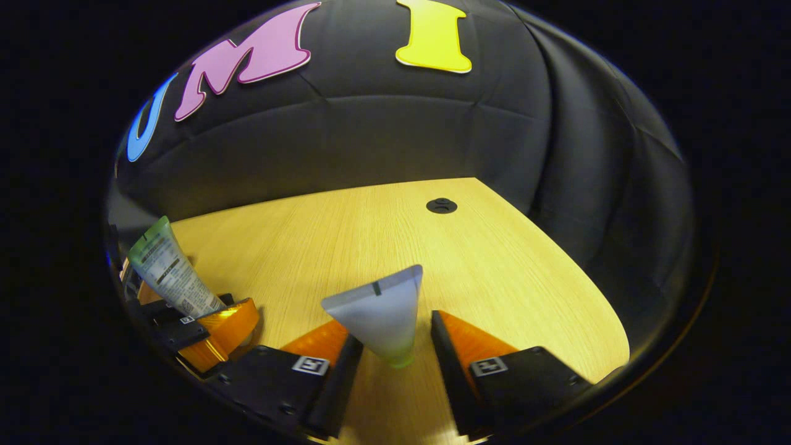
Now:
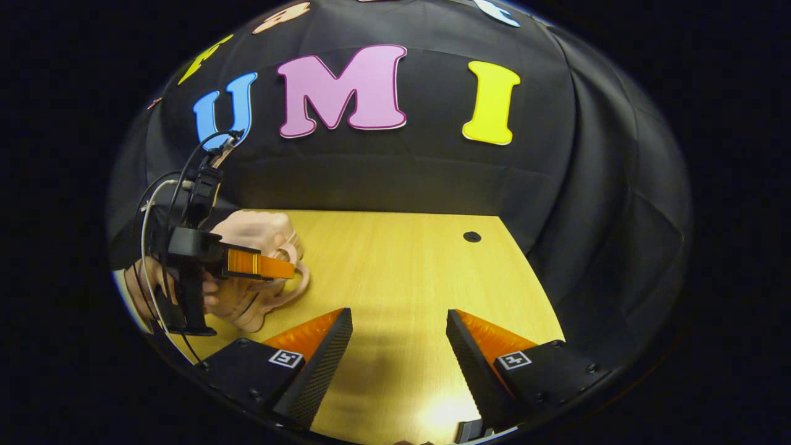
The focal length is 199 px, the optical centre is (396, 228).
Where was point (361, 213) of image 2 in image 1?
[276, 202]
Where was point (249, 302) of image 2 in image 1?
out of view
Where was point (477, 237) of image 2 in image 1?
[450, 205]
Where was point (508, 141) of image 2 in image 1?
[466, 69]
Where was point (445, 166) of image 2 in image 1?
[377, 107]
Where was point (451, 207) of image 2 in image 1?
[401, 170]
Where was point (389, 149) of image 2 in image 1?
[290, 97]
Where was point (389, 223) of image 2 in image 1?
[309, 207]
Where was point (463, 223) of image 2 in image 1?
[425, 190]
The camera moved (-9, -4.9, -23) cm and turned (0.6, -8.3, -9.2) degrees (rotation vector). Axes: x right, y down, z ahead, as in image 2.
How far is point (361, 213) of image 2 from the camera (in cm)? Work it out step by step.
In image 1: (276, 202)
Lens distortion: too large to triangulate
Depth ≈ 68.5 cm
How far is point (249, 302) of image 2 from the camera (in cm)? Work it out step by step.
In image 1: out of view, so can't triangulate
Depth ≈ 27.4 cm
